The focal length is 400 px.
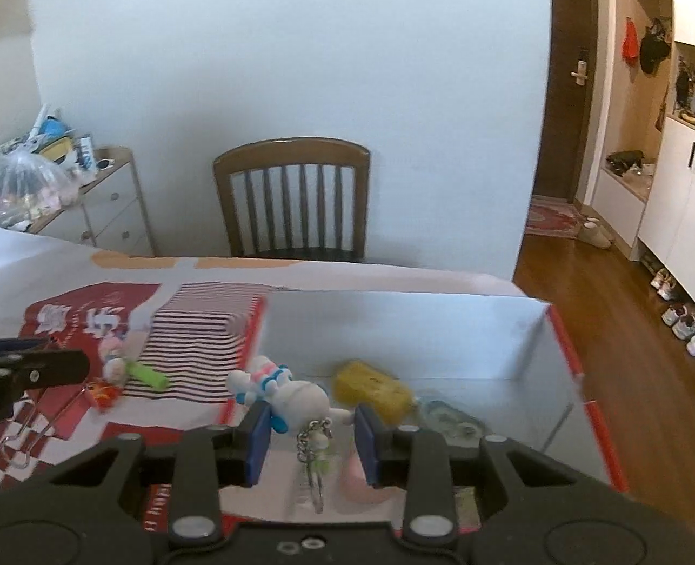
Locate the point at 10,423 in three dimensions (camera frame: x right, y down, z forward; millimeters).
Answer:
(-400, 159, 332)

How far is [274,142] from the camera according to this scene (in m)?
1.111

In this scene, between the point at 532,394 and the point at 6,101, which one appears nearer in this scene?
the point at 532,394

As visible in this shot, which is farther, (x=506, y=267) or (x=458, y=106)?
(x=506, y=267)

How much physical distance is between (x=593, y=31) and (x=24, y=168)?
10.741ft

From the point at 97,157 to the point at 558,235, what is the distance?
257.6 cm

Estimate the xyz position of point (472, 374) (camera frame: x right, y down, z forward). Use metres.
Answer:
(0.137, 0.097, 0.413)

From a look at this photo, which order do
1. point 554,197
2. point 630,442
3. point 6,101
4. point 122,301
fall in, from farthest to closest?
point 554,197 > point 630,442 > point 6,101 > point 122,301

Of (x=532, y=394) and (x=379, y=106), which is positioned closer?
(x=532, y=394)

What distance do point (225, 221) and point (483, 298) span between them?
3.278 feet

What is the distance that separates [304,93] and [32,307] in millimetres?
900

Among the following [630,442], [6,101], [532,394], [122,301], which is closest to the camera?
[532,394]

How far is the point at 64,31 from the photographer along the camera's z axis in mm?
890

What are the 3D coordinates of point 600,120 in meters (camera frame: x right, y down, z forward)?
(1.817, -1.188, 2.295)

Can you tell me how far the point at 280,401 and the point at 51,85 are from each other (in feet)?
4.955

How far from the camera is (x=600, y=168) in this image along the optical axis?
2.452 meters

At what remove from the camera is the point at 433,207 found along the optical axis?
125.4cm

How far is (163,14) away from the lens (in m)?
0.912

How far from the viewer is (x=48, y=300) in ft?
1.712

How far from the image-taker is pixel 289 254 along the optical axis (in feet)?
4.265

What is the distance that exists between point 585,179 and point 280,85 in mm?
2524

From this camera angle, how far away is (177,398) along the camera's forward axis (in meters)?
0.388

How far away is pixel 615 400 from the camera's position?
51.85 inches
